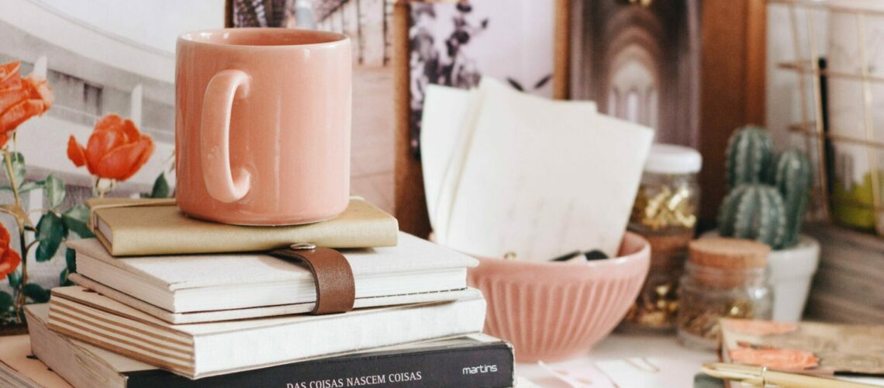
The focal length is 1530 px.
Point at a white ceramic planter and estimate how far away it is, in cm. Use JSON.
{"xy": [790, 277], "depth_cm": 105.2}
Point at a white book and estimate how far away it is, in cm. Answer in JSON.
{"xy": [253, 332], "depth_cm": 75.5}
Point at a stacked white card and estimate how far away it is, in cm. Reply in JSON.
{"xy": [527, 171], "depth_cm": 101.1}
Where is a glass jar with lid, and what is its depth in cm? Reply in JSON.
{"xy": [664, 233], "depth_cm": 104.9}
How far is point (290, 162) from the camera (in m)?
0.792
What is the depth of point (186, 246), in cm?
78.8
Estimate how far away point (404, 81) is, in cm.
102.7
